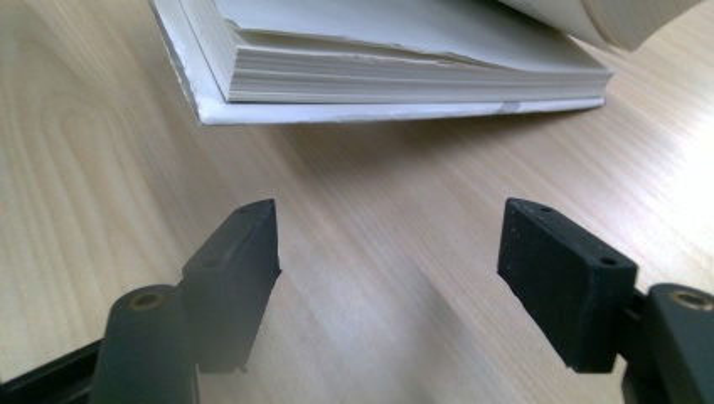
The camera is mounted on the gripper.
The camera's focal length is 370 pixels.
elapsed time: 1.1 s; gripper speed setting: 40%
For the log: distance between pixel column 74, row 127 and pixel column 657, row 157, in metres? 0.27
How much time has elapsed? 1.1 s
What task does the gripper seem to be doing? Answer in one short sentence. It seems to be reaching toward an open book, perhaps to grasp or close it.
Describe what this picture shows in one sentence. Two black gripper fingers are held apart over a light wood-grain surface, with part of an open white-covered book in front of them.
how far is it pixel column 34, row 169 to the table at pixel column 101, row 169
(Unit: metres) 0.02
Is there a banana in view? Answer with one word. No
Guess how far the table at pixel column 101, row 169 is from the lens. (Unit: metres) 0.13
